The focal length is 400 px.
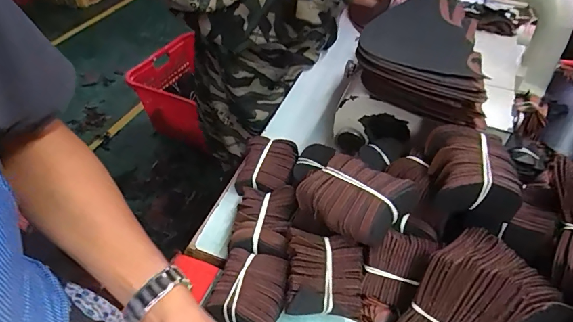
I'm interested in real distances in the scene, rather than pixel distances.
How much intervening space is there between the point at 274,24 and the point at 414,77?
0.301 m

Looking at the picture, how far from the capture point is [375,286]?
0.445 metres

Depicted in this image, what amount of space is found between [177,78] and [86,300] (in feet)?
5.197

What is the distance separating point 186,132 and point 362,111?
4.009 ft

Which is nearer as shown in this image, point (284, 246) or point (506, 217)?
point (506, 217)

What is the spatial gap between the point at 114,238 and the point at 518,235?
1.325 feet

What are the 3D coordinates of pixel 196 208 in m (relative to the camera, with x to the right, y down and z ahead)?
(-0.357, 0.189, 1.590)

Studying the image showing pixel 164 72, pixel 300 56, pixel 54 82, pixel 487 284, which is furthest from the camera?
pixel 164 72

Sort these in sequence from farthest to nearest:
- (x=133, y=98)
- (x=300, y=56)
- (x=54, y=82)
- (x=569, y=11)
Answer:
1. (x=133, y=98)
2. (x=300, y=56)
3. (x=569, y=11)
4. (x=54, y=82)

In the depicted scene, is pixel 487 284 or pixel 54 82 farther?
pixel 487 284

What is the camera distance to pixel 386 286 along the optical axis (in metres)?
0.442

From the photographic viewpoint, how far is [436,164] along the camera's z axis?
17.37 inches

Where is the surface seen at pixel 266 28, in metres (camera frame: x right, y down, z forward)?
(-0.033, -0.220, 0.666)

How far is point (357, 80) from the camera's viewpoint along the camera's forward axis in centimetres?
55.1

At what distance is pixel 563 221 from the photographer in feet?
1.350

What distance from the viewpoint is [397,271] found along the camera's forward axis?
1.428 ft

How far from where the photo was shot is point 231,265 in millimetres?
464

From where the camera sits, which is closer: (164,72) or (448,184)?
(448,184)

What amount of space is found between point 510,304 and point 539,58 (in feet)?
1.318

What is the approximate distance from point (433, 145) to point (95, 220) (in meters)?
0.357

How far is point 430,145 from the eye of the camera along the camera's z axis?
1.517 feet

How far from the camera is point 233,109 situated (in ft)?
2.825

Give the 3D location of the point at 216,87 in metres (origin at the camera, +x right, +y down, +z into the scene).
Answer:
(-0.151, -0.158, 0.866)
